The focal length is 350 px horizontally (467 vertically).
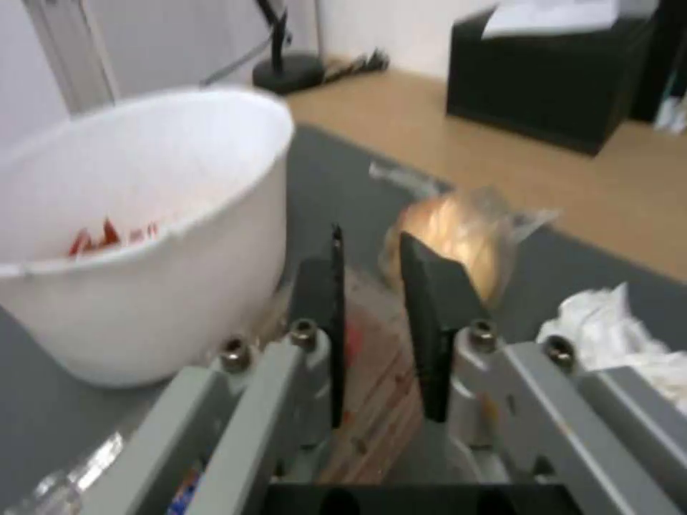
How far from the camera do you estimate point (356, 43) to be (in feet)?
2.53

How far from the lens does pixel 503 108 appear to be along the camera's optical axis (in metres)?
0.45

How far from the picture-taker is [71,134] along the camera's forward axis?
0.31 m

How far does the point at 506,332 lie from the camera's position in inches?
9.65

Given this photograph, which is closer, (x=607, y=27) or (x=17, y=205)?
(x=17, y=205)

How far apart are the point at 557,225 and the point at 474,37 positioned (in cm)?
22.1

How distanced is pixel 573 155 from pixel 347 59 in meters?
0.51

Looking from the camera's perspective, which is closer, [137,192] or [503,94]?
[137,192]

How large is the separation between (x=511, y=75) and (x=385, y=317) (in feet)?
1.08

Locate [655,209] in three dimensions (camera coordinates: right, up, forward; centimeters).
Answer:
(30.4, 3.4, 33.8)

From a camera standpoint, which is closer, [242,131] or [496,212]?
[496,212]

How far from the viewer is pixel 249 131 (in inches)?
13.45

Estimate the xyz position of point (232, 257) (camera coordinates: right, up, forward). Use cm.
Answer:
(-7.2, -0.1, 22.4)

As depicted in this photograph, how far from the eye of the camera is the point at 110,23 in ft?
2.51

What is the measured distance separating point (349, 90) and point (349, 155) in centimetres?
23.8

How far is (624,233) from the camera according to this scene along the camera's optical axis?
0.32 m

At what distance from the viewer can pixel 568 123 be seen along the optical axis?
1.315ft

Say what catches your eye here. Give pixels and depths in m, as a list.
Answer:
- knotted bag (459,237): 0.235 m
